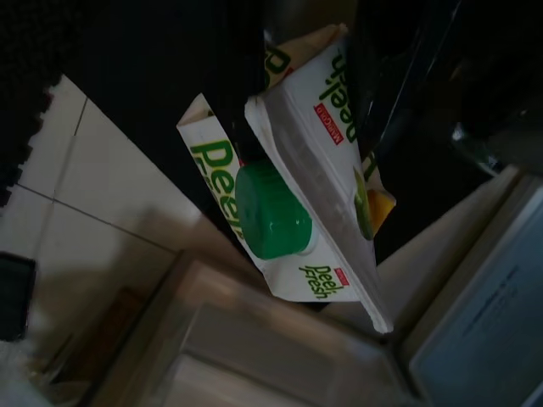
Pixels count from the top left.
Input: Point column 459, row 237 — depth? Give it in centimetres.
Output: 73 cm
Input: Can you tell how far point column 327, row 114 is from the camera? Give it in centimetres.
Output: 8 cm
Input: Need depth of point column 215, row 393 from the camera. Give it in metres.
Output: 0.39 m
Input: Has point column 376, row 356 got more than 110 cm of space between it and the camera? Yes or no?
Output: no
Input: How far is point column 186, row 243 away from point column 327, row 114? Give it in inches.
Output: 27 in
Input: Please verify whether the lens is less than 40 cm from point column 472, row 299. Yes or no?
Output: no
